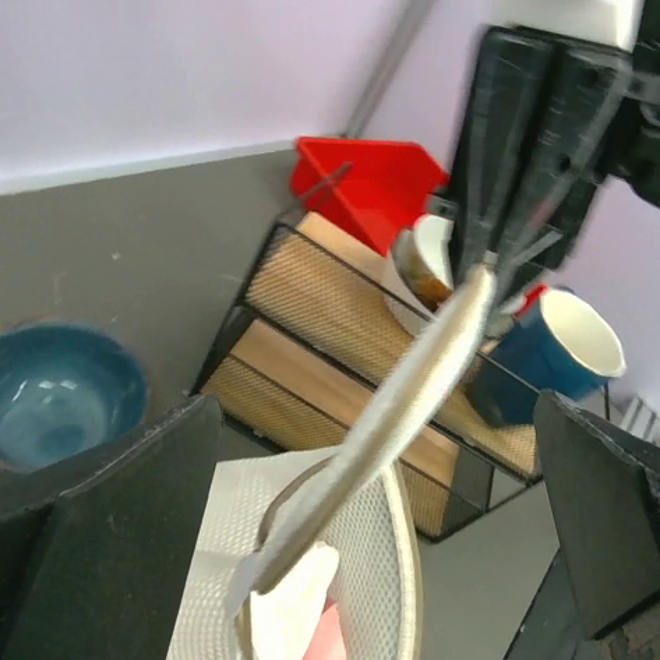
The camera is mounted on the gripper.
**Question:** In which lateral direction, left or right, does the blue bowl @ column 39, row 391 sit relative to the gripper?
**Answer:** To center on the blue bowl @ column 39, row 391, the arm must translate left.

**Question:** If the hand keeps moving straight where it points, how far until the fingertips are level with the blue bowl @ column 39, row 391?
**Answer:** In the pointing direction, the distance still to close between the jaws and the blue bowl @ column 39, row 391 is 179 mm.

